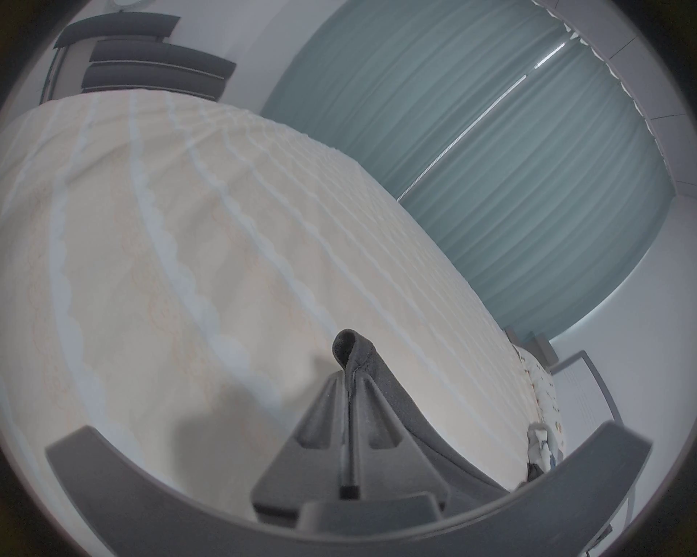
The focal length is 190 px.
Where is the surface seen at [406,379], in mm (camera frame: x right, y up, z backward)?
(60, -104, -176)

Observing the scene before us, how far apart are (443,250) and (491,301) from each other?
0.561 metres

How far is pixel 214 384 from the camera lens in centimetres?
7.8

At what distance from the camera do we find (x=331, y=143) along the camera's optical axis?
130.6cm

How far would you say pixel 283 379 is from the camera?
0.106 m

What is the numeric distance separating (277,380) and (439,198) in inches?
54.39

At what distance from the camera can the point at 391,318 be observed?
22.5 cm

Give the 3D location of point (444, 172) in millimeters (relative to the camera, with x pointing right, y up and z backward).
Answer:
(643, 712, -1073)

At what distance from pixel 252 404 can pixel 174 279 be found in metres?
0.089

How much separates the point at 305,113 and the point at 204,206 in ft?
5.860

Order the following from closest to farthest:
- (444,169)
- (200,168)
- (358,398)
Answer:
1. (358,398)
2. (200,168)
3. (444,169)

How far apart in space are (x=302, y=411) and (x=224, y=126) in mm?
445

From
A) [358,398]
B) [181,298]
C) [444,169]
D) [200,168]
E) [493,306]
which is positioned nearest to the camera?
[358,398]

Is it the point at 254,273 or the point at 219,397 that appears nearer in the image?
the point at 219,397

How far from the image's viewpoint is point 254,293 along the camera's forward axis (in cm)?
12.8

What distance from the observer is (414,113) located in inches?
38.98

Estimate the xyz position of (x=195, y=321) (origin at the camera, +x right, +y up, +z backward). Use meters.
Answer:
(-0.089, -0.025, -0.090)

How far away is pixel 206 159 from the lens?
172 mm

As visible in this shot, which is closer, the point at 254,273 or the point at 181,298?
the point at 181,298

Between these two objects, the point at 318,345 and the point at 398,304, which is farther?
the point at 398,304

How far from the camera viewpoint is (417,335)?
0.243m

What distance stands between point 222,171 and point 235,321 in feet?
0.622

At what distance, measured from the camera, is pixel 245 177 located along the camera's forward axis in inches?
8.04
